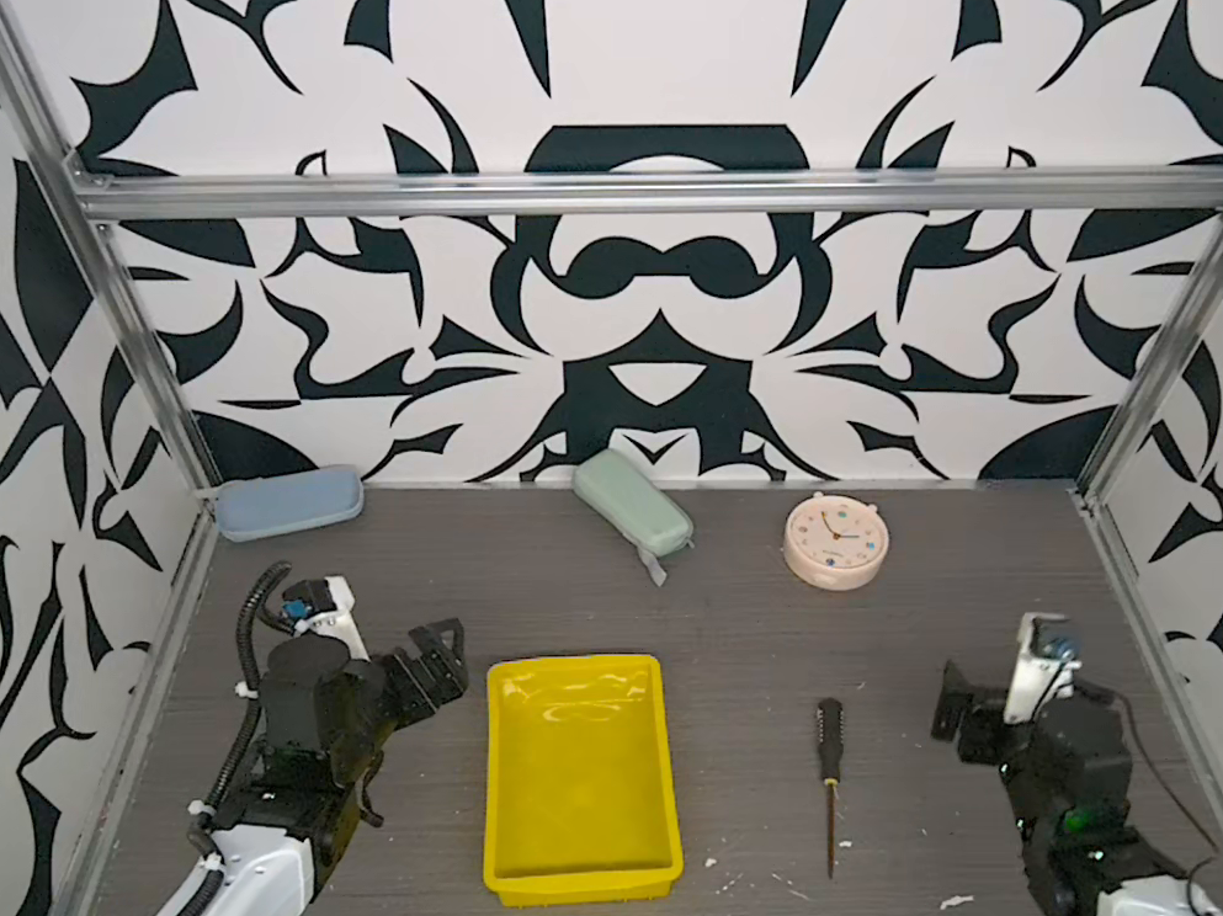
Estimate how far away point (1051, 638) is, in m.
0.73
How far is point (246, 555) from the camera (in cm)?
120.9
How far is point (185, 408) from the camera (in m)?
1.17
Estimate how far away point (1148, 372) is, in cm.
112.6
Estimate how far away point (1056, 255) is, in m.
1.03
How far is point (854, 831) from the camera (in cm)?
93.3
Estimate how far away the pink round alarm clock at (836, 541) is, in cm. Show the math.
Edge pixels: (780, 541), (891, 541)
True size ≈ 13.8 cm
Apparent size = 891 − 780 = 111 px
Focal length ≈ 930 px
Distance = focal length × true size ÷ apparent size = 930 × 13.8 ÷ 111 = 115.6 cm
